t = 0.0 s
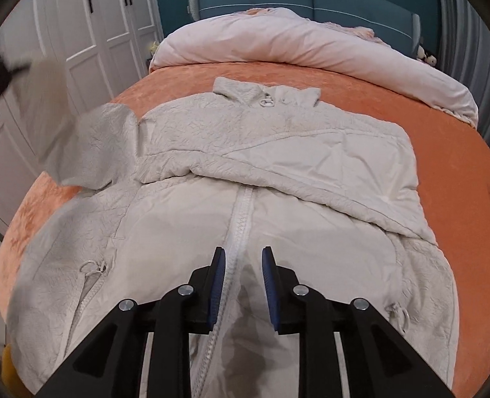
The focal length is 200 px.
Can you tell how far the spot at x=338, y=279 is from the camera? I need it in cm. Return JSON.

{"value_cm": 14.4}

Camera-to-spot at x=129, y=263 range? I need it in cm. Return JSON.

{"value_cm": 16.6}

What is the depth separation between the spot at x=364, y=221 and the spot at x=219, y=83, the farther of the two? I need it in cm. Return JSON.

{"value_cm": 19.4}

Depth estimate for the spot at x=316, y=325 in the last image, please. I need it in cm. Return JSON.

{"value_cm": 5.8}

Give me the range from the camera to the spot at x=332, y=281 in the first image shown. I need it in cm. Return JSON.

{"value_cm": 14.3}

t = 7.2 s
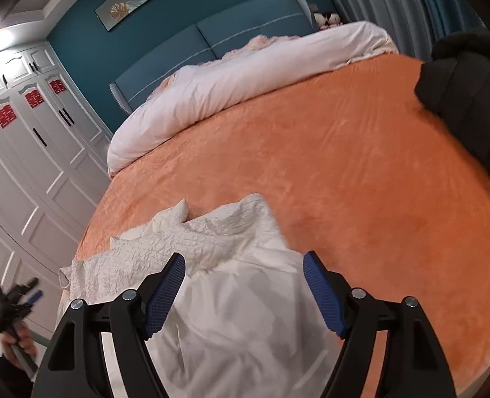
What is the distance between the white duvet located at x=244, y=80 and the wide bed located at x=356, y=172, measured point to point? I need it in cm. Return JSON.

{"value_cm": 61.4}

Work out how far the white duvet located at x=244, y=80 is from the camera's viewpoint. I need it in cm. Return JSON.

{"value_cm": 68.7}

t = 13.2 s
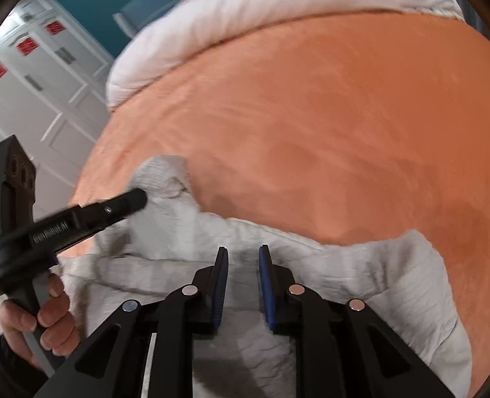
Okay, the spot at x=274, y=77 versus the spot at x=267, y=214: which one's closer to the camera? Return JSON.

{"value": "spot at x=267, y=214"}

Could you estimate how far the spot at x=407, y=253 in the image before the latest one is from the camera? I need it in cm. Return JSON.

{"value_cm": 17.0}

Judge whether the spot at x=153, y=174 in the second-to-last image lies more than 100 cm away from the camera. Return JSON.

{"value": false}

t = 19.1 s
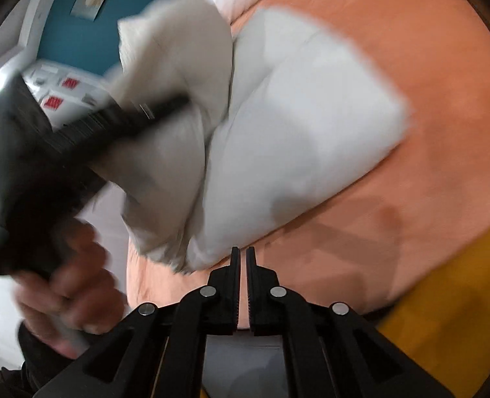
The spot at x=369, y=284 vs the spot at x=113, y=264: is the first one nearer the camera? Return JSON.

{"value": true}

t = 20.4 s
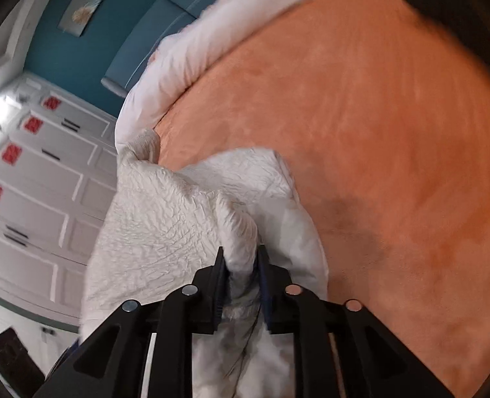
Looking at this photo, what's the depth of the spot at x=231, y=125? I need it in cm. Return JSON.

{"value_cm": 36.2}

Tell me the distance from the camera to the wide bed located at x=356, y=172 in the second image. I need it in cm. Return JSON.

{"value_cm": 28.0}

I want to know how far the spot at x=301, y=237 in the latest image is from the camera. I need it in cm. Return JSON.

{"value_cm": 11.9}

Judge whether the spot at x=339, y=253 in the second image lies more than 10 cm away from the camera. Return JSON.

{"value": true}

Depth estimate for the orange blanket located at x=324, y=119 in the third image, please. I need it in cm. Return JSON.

{"value_cm": 18.8}

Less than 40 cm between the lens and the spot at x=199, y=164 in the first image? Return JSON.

{"value": true}

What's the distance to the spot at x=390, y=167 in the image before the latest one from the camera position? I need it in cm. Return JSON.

{"value_cm": 12.4}

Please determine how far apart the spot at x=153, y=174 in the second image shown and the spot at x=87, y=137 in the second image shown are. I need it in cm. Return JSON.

{"value_cm": 146.9}

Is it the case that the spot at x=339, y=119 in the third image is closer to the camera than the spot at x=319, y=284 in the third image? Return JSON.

{"value": false}

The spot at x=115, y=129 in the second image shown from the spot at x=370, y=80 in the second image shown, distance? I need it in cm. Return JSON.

{"value_cm": 219.2}

